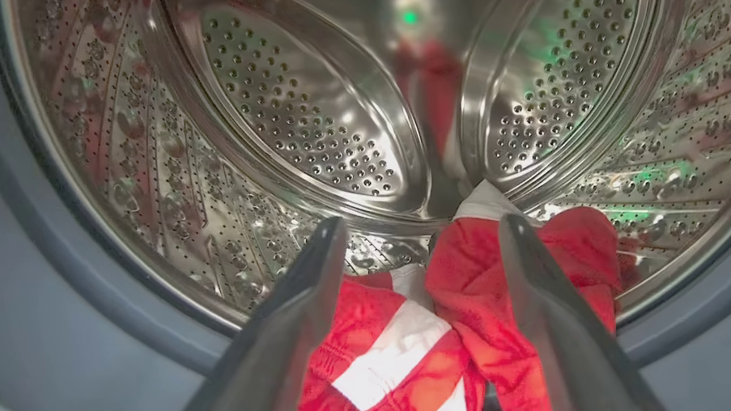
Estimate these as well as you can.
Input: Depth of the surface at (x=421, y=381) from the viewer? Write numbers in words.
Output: eight inches
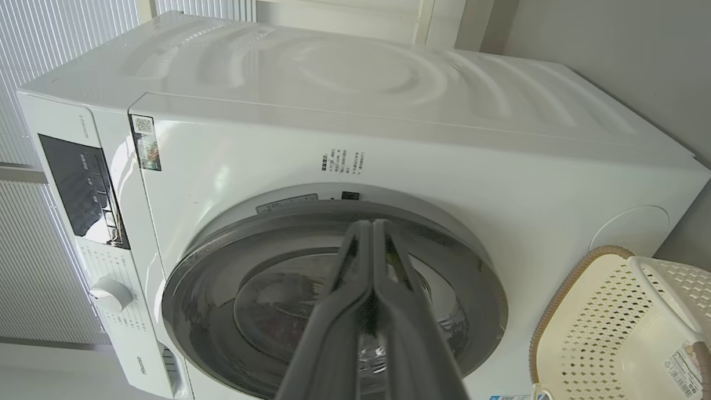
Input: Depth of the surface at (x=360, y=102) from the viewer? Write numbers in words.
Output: eighteen inches
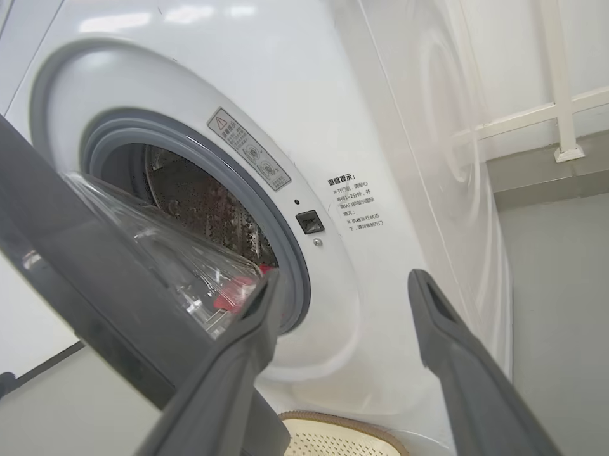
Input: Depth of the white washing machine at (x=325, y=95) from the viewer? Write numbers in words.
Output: seven inches
